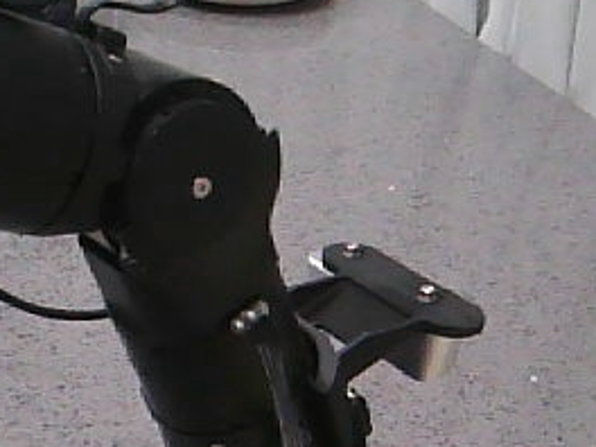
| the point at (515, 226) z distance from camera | 757 mm |
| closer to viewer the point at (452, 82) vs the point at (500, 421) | The point at (500, 421) |
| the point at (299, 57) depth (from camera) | 966 mm |
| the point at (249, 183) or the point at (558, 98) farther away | The point at (558, 98) |
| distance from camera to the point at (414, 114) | 892 mm |
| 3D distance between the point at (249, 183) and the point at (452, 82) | 658 mm |
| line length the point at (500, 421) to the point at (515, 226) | 204 mm |
